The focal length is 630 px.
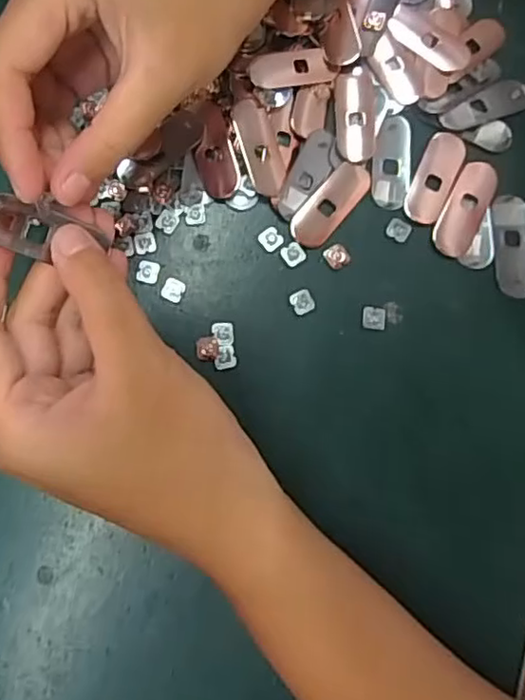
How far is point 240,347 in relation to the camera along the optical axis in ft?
0.98

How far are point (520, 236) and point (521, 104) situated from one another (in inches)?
2.75

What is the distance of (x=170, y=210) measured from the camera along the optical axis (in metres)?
0.30

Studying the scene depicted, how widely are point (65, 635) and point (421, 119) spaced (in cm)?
28.4

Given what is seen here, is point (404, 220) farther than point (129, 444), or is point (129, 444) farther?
point (404, 220)

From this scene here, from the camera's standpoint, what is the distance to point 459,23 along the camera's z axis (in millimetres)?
316

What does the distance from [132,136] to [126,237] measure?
9.4 cm

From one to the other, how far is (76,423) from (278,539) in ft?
0.24

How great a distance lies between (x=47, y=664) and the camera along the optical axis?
283 millimetres

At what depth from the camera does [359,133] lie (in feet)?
1.00

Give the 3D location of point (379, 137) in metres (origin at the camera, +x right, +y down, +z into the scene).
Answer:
(0.058, -0.109, 0.312)

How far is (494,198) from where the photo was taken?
31.7 cm

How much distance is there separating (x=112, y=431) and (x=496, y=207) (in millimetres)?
224

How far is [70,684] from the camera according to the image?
28.4 centimetres

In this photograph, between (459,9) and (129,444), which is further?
(459,9)

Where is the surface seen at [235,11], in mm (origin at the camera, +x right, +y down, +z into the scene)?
(-9, -125, 214)

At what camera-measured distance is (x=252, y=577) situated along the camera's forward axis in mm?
219

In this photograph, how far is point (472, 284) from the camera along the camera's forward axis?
0.32 metres

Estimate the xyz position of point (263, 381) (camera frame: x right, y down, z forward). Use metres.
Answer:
(-0.002, 0.010, 0.299)

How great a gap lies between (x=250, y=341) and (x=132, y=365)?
0.10 meters
